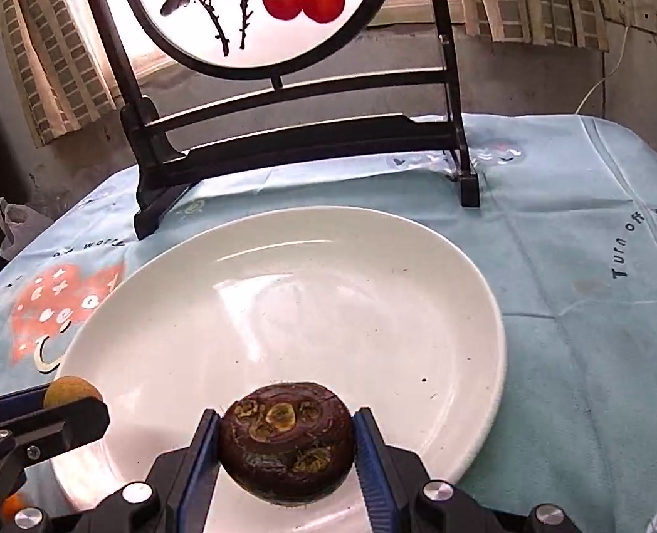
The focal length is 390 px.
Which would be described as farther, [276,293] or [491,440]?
[276,293]

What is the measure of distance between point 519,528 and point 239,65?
42.2cm

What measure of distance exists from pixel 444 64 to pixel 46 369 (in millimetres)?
433

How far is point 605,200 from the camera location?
279mm

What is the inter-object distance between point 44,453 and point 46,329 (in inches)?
9.86

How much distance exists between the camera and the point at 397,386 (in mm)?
185

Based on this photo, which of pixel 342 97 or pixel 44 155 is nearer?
pixel 342 97

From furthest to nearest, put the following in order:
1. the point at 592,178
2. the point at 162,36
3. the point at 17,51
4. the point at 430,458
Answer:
the point at 17,51 → the point at 162,36 → the point at 592,178 → the point at 430,458

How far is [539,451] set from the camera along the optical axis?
142 millimetres

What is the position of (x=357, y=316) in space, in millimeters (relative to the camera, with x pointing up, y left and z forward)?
(-30, -17, 231)

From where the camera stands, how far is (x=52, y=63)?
0.824 metres

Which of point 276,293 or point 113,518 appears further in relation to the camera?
point 276,293

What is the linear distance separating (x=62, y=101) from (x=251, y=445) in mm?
1222

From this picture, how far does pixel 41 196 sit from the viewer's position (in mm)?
1254

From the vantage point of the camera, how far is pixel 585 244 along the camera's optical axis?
24.1 cm

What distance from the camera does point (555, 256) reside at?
239 millimetres

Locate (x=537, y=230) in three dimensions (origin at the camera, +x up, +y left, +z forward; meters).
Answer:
(0.033, -0.163, 0.269)

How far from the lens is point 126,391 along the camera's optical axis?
206mm

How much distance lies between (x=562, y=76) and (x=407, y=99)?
0.430m

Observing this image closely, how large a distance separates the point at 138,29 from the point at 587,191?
3.836 ft

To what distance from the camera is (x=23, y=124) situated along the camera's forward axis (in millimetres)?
1077

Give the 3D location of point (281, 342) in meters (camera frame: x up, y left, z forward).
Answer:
(-0.045, 0.028, 0.225)

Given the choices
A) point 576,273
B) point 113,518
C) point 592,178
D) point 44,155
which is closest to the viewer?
point 113,518
